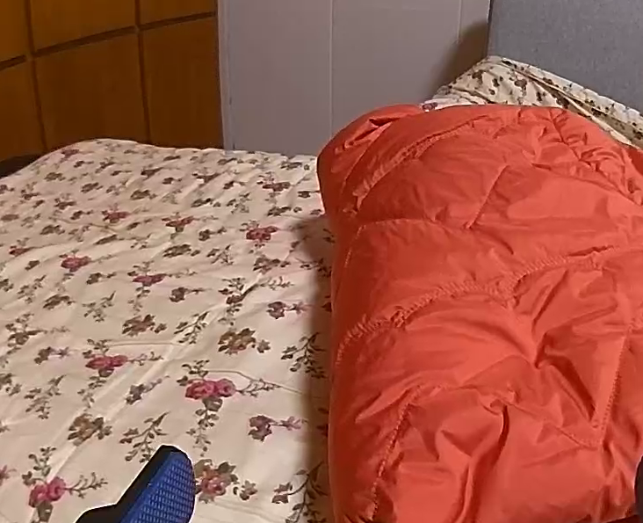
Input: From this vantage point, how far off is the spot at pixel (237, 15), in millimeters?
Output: 1714 mm.
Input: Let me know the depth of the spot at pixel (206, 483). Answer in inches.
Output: 10.6 in.
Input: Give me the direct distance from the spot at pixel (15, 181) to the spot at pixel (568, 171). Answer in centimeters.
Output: 74.1 cm.
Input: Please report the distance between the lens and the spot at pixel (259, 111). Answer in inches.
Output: 72.8 in.
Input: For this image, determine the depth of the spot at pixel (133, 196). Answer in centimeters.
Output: 64.1 cm.
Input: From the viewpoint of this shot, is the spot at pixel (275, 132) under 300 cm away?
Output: Yes.
